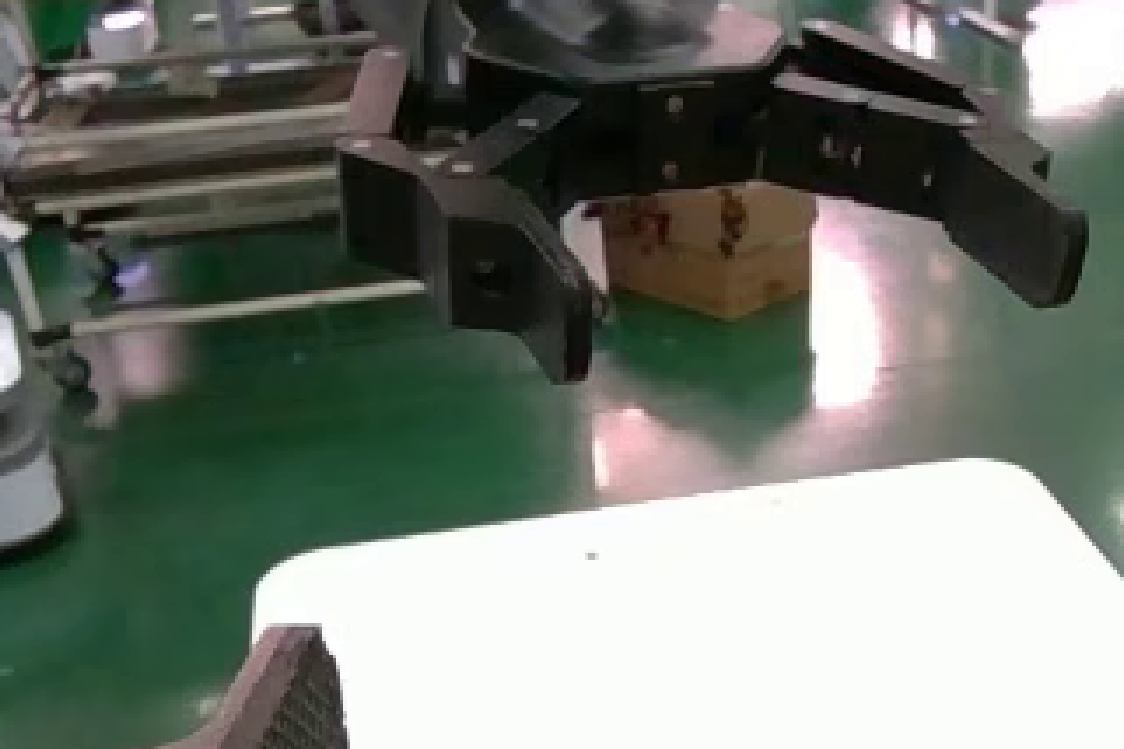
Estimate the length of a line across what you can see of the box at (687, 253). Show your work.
Actual span ≈ 42.7 cm
Endpoints: (607, 253), (810, 253)
Span in the image = 810 - 607 = 203 px
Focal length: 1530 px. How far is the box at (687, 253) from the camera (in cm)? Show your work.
Depth = focal length × actual span / span in the image = 1530 × 42.7 / 203 = 321.8 cm
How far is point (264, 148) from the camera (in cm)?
288.8
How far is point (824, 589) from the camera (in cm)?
103.0
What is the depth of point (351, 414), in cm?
281.9
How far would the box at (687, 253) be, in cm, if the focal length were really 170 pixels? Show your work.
Depth = focal length × actual span / span in the image = 170 × 42.7 / 203 = 35.8 cm
